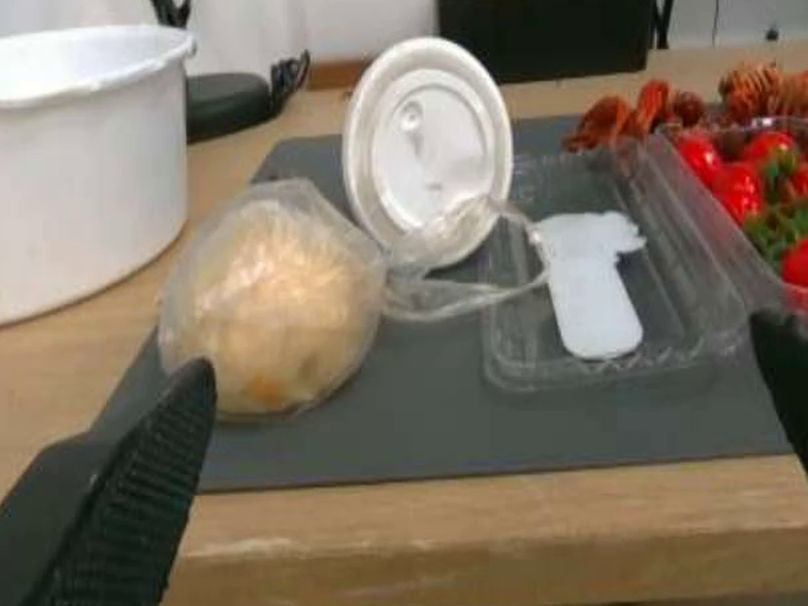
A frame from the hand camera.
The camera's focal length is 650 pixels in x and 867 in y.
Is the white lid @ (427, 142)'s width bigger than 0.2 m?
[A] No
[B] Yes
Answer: [A] No
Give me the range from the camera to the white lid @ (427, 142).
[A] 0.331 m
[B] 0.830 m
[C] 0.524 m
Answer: [A] 0.331 m
